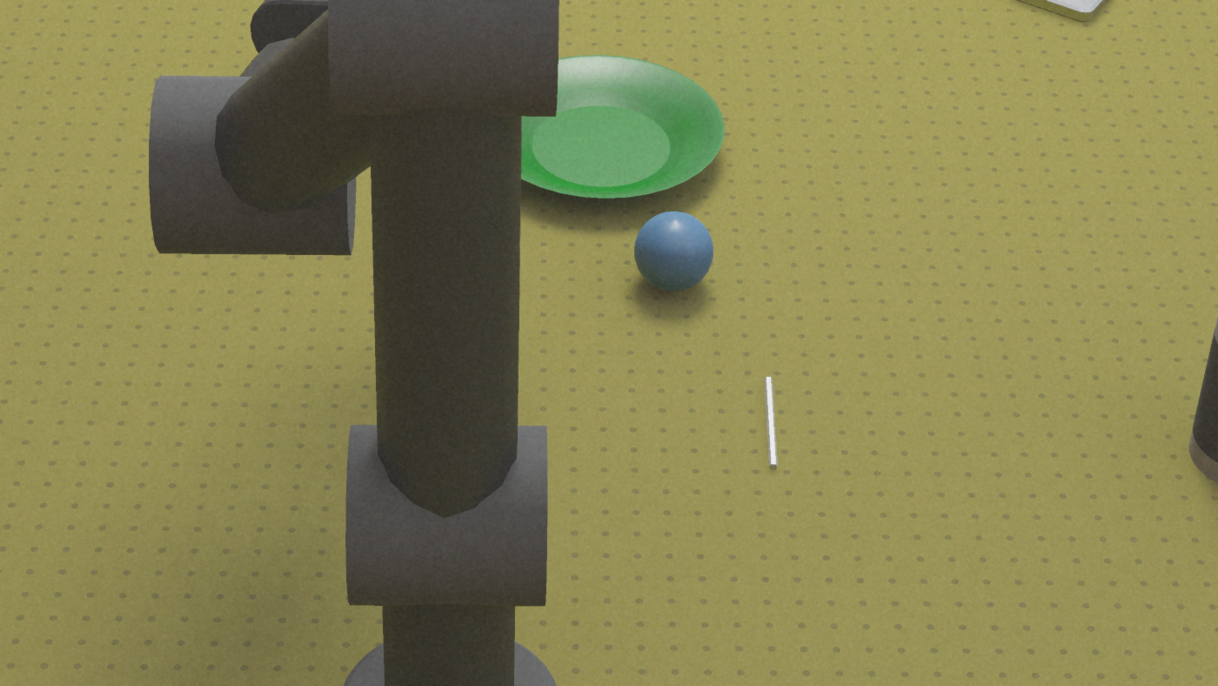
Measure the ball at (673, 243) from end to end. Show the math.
Real size ≈ 5.1 cm
Opposite edges: (673, 211), (673, 291)
Size in pixels = 291 − 211 = 80 px
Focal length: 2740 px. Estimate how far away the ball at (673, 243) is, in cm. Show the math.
Depth = focal length × real size ÷ size in pixels = 2740 × 5.1 ÷ 80 = 174.7 cm
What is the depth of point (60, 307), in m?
1.78
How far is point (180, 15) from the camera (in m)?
2.04
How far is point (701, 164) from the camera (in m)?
1.88
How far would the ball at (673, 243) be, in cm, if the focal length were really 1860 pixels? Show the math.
Depth = focal length × real size ÷ size in pixels = 1860 × 5.1 ÷ 80 = 118.6 cm
